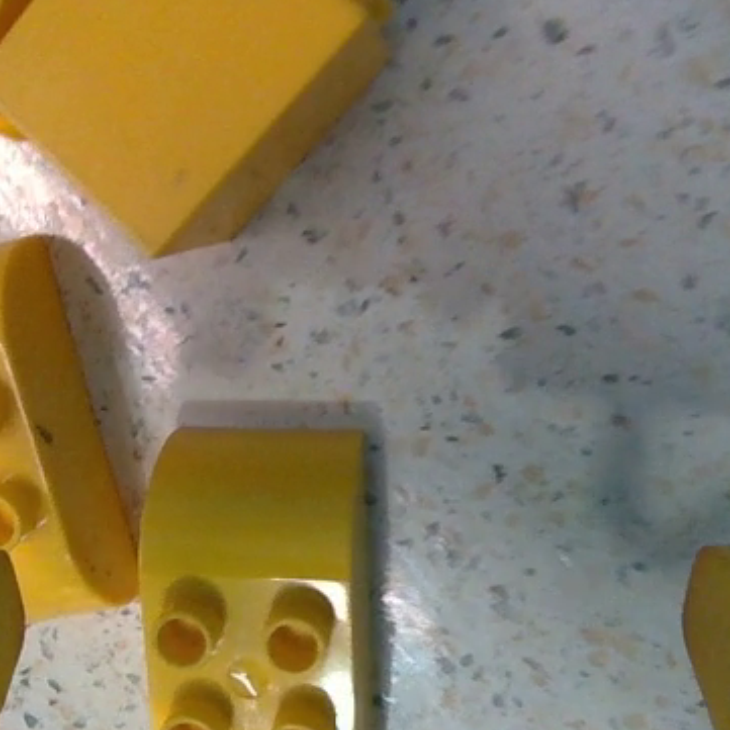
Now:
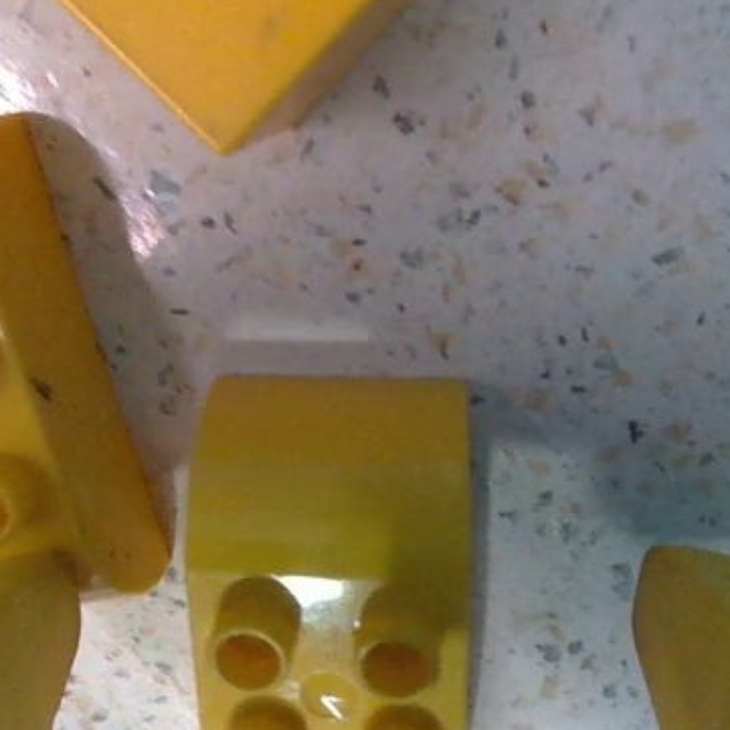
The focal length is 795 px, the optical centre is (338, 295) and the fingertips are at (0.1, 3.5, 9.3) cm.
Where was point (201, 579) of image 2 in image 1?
[150, 578]
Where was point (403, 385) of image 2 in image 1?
[314, 434]
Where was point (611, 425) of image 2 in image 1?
[480, 468]
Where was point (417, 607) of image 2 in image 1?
[313, 602]
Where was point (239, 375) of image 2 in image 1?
[191, 427]
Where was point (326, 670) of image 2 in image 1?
[244, 654]
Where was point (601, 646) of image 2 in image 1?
[487, 659]
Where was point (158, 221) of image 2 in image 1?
[133, 310]
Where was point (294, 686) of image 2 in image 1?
[219, 667]
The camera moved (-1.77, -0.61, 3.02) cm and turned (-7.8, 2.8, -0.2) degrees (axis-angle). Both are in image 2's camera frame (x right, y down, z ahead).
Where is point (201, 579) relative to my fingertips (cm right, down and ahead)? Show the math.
Match in image 1: (150, 578)
Lens distortion: small
Corrected for the turn = (150, 578) rotated by (7.8, -2.8, 0.2) degrees = (116, 463)
Parallax in y = 463 - 579 = -116 px
Pixels from centre = 463 - 295 = 168 px
Depth = (focal length × move down - pixels from centre × move ahead) / parallax = (795 × (-0.61) - 168 × 3.02) / (-116) = (-484.95 - 507.36) / (-116) = -992.31 / (-116) = 8.6 cm
Right of the camera = (x - centre x) × depth / focal length = (201 - 338) × 8.6 / 795 = -1.5 cm
Down from the camera = (y - centre y) × depth / focal length = (579 - 295) × 8.6 / 795 = 3.1 cm
From the fingertips = (right, down, depth) - fingertips = (-1.5, 3.1, 8.6) - (0.1, 3.5, 9.3) = (-1.6, -0.4, -0.7) cm
If I closed now, would that point be between the fingertips? yes
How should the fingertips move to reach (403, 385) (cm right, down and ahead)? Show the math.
Match in image 1: (314, 434)
Lens distortion: small
Corrected for the turn = (314, 434) rotated by (7.8, -2.8, 0.2) degrees = (275, 324)
Parallax in x = 275 - 403 = -128 px
Pixels from centre = 275 - 338 = -63 px
Depth = (focal length × move right - pixels from centre × move ahead) / parallax = (795 × (-1.77) - (-63) × 3.02) / (-128) = (-1407.15 - (-190.26)) / (-128) = -1216.89 / (-128) = 9.5 cm
Right of the camera = (x - centre x) × depth / focal length = (403 - 338) × 9.5 / 795 = 0.8 cm
Down from the camera = (y - centre y) × depth / focal length = (385 - 295) × 9.5 / 795 = 1.1 cm
From the fingertips = (right, down, depth) - fingertips = (0.8, 1.1, 9.5) - (0.1, 3.5, 9.3) = (0.7, -2.4, 0.2) cm
If I closed now, would that point be between the fingertips? no
